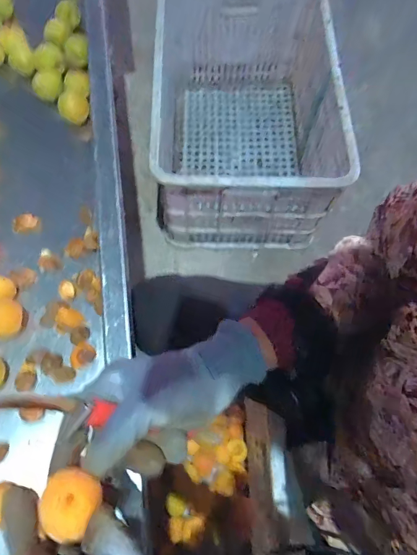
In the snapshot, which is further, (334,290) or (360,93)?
(360,93)

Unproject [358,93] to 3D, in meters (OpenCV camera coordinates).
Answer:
(0.438, -0.540, 1.128)

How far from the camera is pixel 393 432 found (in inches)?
10.00

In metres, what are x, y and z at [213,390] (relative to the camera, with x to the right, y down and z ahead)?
(0.003, 0.077, 0.264)

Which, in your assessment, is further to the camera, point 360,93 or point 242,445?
point 360,93

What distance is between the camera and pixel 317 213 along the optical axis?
733mm

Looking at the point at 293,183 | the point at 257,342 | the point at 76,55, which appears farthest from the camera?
the point at 293,183

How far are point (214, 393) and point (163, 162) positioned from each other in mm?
749

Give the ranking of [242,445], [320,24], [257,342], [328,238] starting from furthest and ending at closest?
[328,238], [320,24], [242,445], [257,342]

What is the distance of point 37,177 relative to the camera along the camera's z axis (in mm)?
512

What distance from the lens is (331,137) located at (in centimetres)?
70.8

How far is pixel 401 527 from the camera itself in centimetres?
24.9

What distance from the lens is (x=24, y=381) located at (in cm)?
39.5

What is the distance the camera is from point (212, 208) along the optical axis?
2.371 feet

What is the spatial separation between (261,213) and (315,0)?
0.45 meters

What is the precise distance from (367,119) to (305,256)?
2.118 ft

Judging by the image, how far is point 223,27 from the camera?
837 mm

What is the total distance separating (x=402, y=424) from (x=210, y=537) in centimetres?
53.6

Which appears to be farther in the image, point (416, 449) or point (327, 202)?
point (327, 202)

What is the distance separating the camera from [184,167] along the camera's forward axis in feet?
3.08

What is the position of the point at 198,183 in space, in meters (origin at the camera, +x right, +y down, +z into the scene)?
(-0.016, -0.156, 0.630)

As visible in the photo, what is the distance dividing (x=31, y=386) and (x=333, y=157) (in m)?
0.63

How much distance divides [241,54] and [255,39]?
4.7 cm
